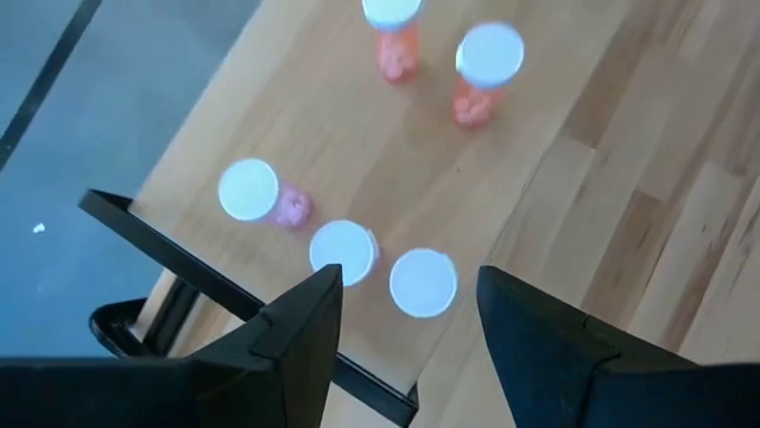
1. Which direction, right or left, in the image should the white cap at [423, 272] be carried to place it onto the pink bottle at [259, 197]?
Left
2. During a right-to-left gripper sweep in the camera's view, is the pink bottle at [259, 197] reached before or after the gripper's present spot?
After
